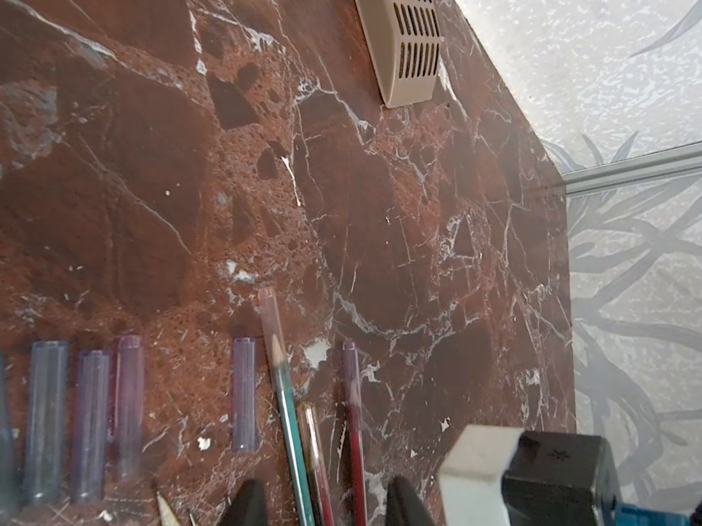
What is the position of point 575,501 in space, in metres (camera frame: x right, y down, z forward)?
(0.063, 0.063, 0.126)

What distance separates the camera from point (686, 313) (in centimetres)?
67.3

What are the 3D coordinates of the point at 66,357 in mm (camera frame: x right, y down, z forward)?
(-95, 30, 138)

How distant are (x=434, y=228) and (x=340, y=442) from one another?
7.36 inches

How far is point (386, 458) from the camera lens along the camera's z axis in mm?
279

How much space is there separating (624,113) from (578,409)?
430 mm

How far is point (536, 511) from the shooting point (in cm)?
12.9

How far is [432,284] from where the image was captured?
1.159 ft

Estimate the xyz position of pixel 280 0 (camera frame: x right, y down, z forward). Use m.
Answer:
(-0.042, -0.142, 0.244)

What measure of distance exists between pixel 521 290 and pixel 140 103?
1.530 ft

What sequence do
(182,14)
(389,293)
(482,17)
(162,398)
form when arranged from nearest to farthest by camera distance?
(162,398) < (182,14) < (389,293) < (482,17)

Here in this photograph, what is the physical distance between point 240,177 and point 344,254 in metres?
0.09

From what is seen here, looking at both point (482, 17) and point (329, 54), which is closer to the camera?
point (329, 54)

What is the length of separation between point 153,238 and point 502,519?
0.508ft

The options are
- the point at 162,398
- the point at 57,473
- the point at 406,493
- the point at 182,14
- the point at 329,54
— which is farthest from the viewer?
the point at 329,54

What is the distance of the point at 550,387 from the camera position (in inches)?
22.70

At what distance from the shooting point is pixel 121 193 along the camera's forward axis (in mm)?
162

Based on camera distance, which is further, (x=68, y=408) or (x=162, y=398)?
(x=162, y=398)

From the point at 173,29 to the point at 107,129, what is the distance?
59 mm

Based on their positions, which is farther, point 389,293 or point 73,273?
point 389,293

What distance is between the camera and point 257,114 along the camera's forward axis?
222 mm

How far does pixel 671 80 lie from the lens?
59.4 centimetres

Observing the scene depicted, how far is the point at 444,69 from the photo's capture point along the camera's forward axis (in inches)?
16.32
